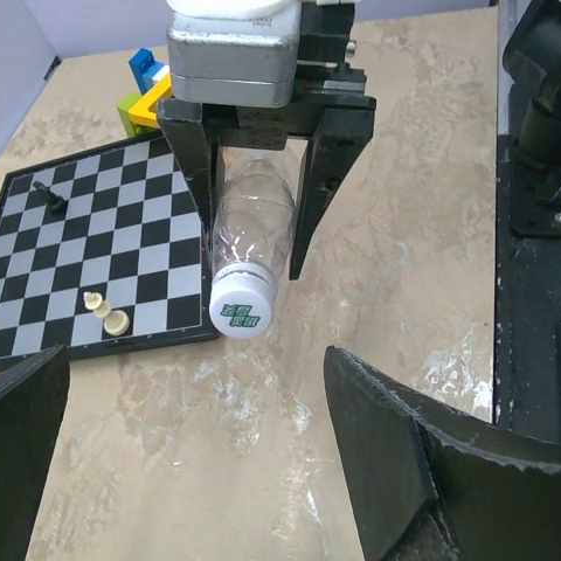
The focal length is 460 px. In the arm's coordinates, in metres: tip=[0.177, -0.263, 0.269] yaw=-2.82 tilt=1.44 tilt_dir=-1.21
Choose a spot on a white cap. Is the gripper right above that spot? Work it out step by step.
White cap: at (242, 297)
Going straight down, the gripper lands at: (316, 491)
Offset right in the image ≈ 0.007 m (as if seen from straight overhead; perspective puts the point's pixel left of the landing spot)
Offset up in the image ≈ 0.045 m
Image right, in the arm's axes = (cos(yaw), sin(yaw)) = (cos(-2.82), sin(-2.82)) = (-0.949, -0.316)
Image up, in the arm's axes = (-sin(yaw), cos(yaw)) = (0.316, -0.949)
Move = offset right * image right + offset up * image up = 0.007 * (-0.949, -0.316) + 0.045 * (0.316, -0.949) = (0.008, -0.045) m
Goal = tip + move = (0.177, -0.263) + (0.008, -0.045) = (0.185, -0.308) m
Distance to move = sqrt(0.008^2 + (-0.045)^2) = 0.046 m
Lined up (within 0.02 m)? 0.046 >= 0.02, so no
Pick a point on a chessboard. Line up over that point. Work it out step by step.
Chessboard: at (123, 242)
Going straight down, the gripper lands at: (316, 491)
Offset right in the image ≈ -0.181 m
Offset up in the image ≈ 0.268 m
Image right, in the arm's axes = (cos(yaw), sin(yaw)) = (cos(-2.82), sin(-2.82)) = (-0.949, -0.316)
Image up, in the arm's axes = (-sin(yaw), cos(yaw)) = (0.316, -0.949)
Move = offset right * image right + offset up * image up = -0.181 * (-0.949, -0.316) + 0.268 * (0.316, -0.949) = (0.256, -0.197) m
Goal = tip + move = (0.177, -0.263) + (0.256, -0.197) = (0.433, -0.460) m
Distance to move = sqrt(0.256^2 + (-0.197)^2) = 0.323 m
Lined up before moving (within 0.02 m)? 0.323 >= 0.02, so no
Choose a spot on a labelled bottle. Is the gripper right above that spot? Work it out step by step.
Labelled bottle: at (253, 230)
Going straight down, the gripper lands at: (316, 491)
Offset right in the image ≈ 0.011 m (as if seen from straight overhead; perspective puts the point's pixel left of the landing spot)
Offset up in the image ≈ 0.089 m
Image right, in the arm's axes = (cos(yaw), sin(yaw)) = (cos(-2.82), sin(-2.82)) = (-0.949, -0.316)
Image up, in the arm's axes = (-sin(yaw), cos(yaw)) = (0.316, -0.949)
Move = offset right * image right + offset up * image up = 0.011 * (-0.949, -0.316) + 0.089 * (0.316, -0.949) = (0.018, -0.088) m
Goal = tip + move = (0.177, -0.263) + (0.018, -0.088) = (0.195, -0.351) m
Distance to move = sqrt(0.018^2 + (-0.088)^2) = 0.090 m
Lined up (within 0.02 m)? 0.090 >= 0.02, so no
